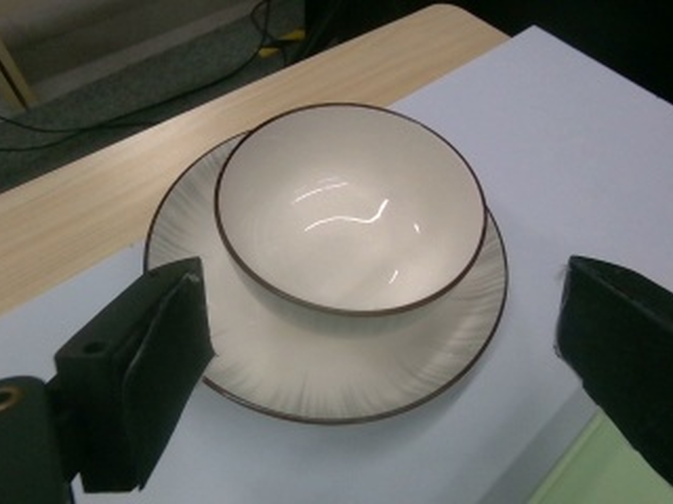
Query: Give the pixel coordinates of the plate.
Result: (333, 358)
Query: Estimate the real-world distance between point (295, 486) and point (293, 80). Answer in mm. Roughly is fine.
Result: 314 mm
